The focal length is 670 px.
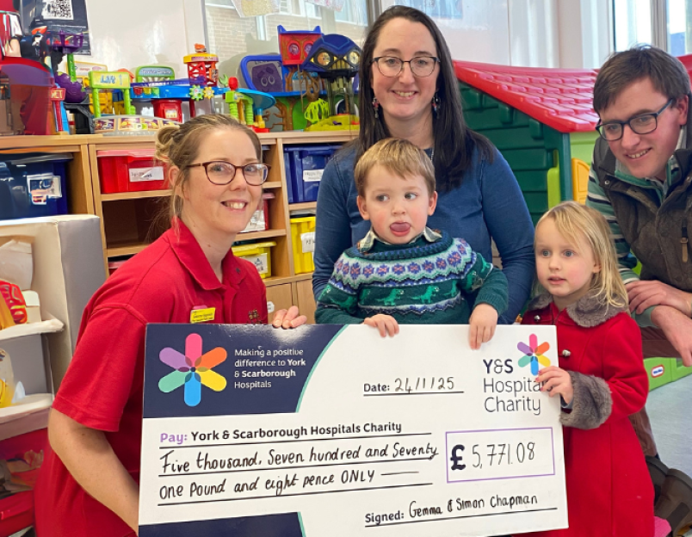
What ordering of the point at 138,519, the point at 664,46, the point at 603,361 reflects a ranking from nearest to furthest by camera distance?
the point at 138,519 → the point at 603,361 → the point at 664,46

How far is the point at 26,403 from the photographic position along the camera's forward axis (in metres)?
2.32

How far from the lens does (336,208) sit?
1.99 m

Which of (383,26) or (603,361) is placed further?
(383,26)

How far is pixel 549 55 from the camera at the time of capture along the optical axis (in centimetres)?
602

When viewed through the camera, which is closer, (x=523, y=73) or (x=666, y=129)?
(x=666, y=129)

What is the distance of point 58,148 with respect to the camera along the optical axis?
115 inches

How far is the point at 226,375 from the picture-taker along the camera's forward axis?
137 centimetres

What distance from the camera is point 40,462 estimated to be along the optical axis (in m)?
2.42

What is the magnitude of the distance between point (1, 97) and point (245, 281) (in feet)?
5.59

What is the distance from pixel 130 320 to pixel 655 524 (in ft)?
5.42

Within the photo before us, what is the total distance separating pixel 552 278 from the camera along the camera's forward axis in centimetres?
166

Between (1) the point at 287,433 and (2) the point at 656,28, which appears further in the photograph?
(2) the point at 656,28

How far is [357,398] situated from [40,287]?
1.53 meters

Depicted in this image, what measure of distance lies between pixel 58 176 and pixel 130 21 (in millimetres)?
1123

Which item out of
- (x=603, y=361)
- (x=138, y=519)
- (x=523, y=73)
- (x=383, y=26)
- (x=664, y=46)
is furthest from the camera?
(x=664, y=46)

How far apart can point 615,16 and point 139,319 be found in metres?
6.11

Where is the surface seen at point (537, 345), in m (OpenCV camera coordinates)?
(0.44, 0.18, 1.53)

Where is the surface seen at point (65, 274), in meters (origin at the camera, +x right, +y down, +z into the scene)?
(-0.97, 0.02, 2.31)

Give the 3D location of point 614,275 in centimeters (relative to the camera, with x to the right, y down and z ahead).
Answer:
(67, 2, 166)

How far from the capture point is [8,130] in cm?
278

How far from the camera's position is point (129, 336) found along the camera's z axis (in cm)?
130

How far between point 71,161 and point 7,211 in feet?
1.20
